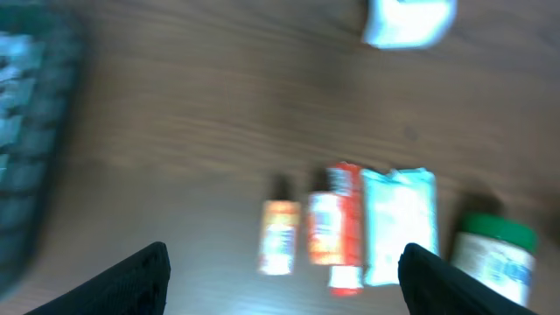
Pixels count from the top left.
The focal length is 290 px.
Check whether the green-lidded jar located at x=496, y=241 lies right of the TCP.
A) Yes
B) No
A)

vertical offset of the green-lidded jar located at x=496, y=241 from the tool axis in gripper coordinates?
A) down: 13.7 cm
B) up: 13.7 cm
A)

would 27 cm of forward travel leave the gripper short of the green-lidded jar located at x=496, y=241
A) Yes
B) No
B)

